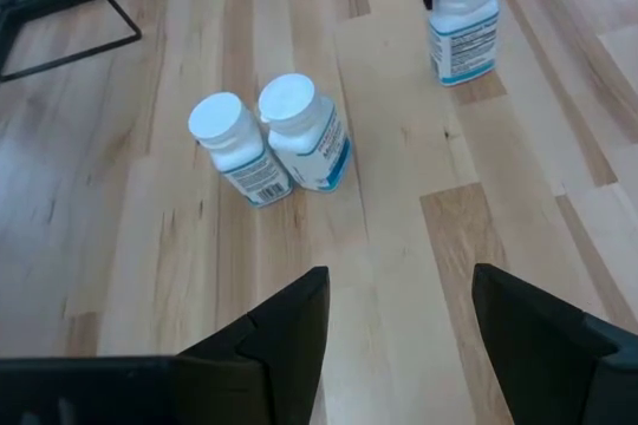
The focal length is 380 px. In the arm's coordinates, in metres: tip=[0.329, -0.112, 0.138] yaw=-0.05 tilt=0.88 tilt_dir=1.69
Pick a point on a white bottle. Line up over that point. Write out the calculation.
White bottle: at (223, 128)
Going straight down, the gripper lands at: (429, 363)
Error right in the image ≈ -0.115 m
Error up in the image ≈ 0.133 m
Image right, in the arm's axes = (cos(yaw), sin(yaw)) = (cos(-0.05), sin(-0.05)) = (0.999, -0.050)
Image up, in the arm's axes = (-sin(yaw), cos(yaw)) = (0.050, 0.999)
Move = error right * image right + error up * image up = -0.115 * (0.999, -0.050) + 0.133 * (0.050, 0.999) = (-0.108, 0.139) m
New position = tip + move = (0.329, -0.112) + (-0.108, 0.139) = (0.221, 0.027) m
Length of the move = sqrt((-0.108)^2 + 0.139^2) = 0.176 m
Lined up already (within 0.02 m)? 0.176 >= 0.02, so no
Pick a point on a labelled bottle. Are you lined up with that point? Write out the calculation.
Labelled bottle: at (462, 18)
Going straight down, the gripper lands at: (429, 363)
Error right in the image ≈ 0.046 m
Error up in the image ≈ 0.221 m
Image right, in the arm's axes = (cos(yaw), sin(yaw)) = (cos(-0.05), sin(-0.05)) = (0.999, -0.050)
Image up, in the arm's axes = (-sin(yaw), cos(yaw)) = (0.050, 0.999)
Move = error right * image right + error up * image up = 0.046 * (0.999, -0.050) + 0.221 * (0.050, 0.999) = (0.057, 0.218) m
New position = tip + move = (0.329, -0.112) + (0.057, 0.218) = (0.386, 0.106) m
Length of the move = sqrt(0.057^2 + 0.218^2) = 0.225 m
Lined up (within 0.02 m)? 0.225 >= 0.02, so no
